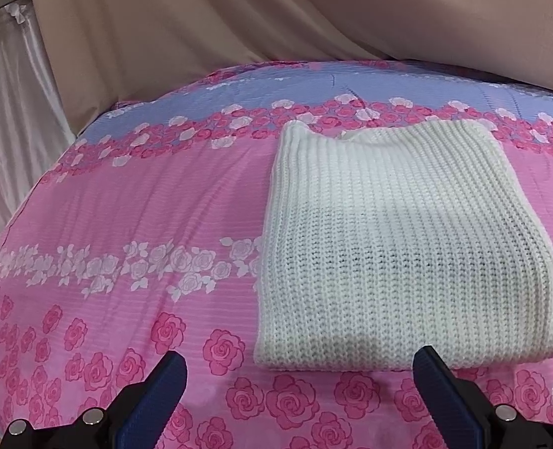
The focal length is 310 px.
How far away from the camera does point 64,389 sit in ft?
0.726

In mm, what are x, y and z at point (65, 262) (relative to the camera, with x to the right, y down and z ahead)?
(-285, 39, 342)

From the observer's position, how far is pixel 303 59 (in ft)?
2.170

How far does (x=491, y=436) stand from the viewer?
0.050 meters

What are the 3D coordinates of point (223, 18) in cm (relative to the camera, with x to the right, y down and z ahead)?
(-12.6, -47.6, 58.3)

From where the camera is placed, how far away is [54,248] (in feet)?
1.210

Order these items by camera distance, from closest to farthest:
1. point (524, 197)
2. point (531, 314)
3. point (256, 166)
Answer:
point (531, 314)
point (524, 197)
point (256, 166)

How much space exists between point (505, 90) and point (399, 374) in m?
0.606

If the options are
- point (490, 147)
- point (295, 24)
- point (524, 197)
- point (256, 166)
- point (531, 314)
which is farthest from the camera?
point (295, 24)

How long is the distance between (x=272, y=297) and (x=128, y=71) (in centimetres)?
74.4

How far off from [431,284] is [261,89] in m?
0.494

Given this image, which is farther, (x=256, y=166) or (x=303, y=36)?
(x=303, y=36)

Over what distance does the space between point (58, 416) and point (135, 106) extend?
2.234 feet

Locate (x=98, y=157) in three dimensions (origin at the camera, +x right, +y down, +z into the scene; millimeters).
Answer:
(-349, -142, 525)

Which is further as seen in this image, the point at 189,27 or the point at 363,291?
the point at 189,27

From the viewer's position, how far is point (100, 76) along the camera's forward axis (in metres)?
0.634

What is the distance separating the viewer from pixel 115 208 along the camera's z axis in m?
0.390

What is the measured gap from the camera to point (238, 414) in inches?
7.69

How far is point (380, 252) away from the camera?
19.5 cm

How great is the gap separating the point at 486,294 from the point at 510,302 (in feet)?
0.066

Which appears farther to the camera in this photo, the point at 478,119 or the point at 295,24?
the point at 295,24

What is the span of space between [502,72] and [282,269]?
67.0cm

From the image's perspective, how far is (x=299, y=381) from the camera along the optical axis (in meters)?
0.207
